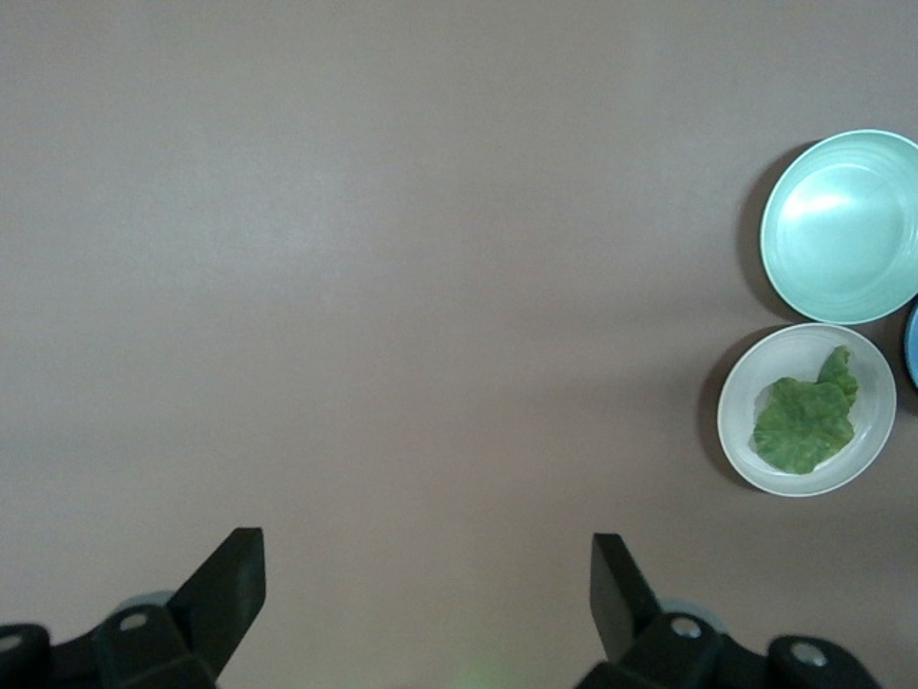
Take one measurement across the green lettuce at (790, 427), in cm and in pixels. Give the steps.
Real size: about 11.9 cm
Opposite edges: (754, 447), (855, 392)
Size in pixels = sqrt((855 - 754)^2 + (447 - 392)^2) = 115 px
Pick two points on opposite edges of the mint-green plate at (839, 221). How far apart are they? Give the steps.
Real size: about 19.3 cm
Opposite edges: (839, 135), (839, 323)
Size in pixels = 323 - 135 = 188 px
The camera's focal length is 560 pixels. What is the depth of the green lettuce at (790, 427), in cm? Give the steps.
Distance from the camera = focal length * real size / size in pixels = 560 * 11.9 / 115 = 57.9 cm
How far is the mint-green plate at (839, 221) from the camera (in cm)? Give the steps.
Distance from the camera = focal length * real size / size in pixels = 560 * 19.3 / 188 = 57.5 cm
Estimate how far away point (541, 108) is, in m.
0.570
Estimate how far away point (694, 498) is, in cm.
64.6
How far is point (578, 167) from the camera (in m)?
0.581
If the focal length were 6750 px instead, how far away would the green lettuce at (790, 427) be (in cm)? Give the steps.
Distance from the camera = focal length * real size / size in pixels = 6750 * 11.9 / 115 = 698.5 cm
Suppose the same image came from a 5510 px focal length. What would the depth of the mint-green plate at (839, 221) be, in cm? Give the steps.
Distance from the camera = focal length * real size / size in pixels = 5510 * 19.3 / 188 = 565.7 cm
